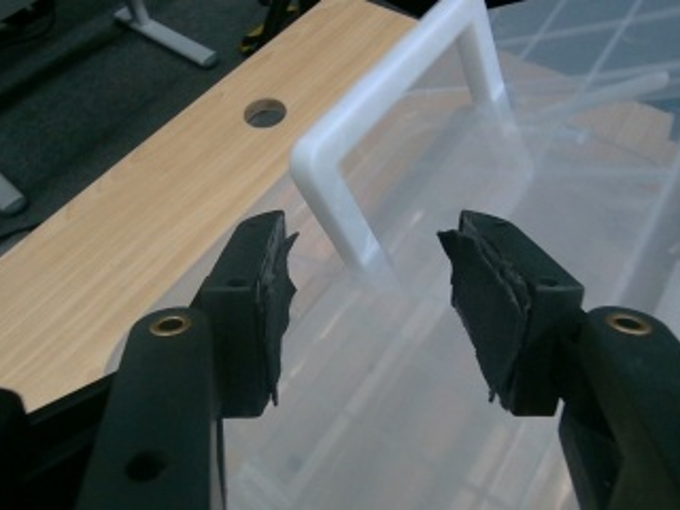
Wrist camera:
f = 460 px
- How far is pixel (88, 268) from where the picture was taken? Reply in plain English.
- From the viewpoint of this photo, pixel (88, 268) is 0.434 meters away.
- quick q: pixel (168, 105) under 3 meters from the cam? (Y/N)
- Y
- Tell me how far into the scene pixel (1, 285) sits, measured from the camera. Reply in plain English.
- The estimated depth of pixel (1, 285) from the camera is 0.429 meters.
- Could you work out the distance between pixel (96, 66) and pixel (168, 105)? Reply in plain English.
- The distance of pixel (96, 66) from pixel (168, 105) is about 0.366 meters.
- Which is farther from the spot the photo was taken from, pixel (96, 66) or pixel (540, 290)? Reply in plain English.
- Of pixel (96, 66) and pixel (540, 290), the more remote from the camera is pixel (96, 66).
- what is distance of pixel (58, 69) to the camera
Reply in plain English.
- From the viewpoint of this photo, pixel (58, 69) is 1.633 meters away.
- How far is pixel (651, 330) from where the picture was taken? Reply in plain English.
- Pixel (651, 330) is at a depth of 0.072 meters.
